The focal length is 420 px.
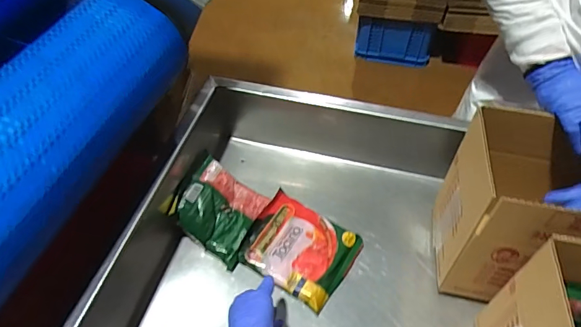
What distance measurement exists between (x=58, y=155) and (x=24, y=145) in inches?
1.23

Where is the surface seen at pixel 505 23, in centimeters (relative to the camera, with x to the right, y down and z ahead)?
(29.4, -19.1, 57.4)

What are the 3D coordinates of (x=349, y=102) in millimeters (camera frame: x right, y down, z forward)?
(101, -105, 723)

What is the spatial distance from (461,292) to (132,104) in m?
0.512

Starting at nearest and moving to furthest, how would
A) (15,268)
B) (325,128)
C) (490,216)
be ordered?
1. (15,268)
2. (490,216)
3. (325,128)

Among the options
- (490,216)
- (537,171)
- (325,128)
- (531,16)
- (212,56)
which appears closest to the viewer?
(490,216)

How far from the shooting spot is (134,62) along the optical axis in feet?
1.681

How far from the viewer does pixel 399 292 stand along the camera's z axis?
646 mm

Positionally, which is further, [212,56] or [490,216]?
[212,56]

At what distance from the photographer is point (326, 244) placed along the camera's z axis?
66.0 centimetres

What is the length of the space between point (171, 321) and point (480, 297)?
0.441 m

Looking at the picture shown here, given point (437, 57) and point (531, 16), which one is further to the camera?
point (437, 57)

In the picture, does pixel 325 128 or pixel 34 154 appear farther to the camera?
pixel 325 128

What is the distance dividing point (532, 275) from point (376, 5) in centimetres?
150.4

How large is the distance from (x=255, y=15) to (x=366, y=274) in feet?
5.028

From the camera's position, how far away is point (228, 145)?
2.599 feet

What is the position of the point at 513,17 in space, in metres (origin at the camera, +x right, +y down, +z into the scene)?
(0.300, -0.196, 0.565)

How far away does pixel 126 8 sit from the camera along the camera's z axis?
0.544m

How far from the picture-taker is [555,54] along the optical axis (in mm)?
552

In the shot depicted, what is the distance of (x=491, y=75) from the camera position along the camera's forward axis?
706 millimetres

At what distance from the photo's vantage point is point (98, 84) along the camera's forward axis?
0.476 metres

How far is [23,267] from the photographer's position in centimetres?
40.6

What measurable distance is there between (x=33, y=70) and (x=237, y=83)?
33.8cm
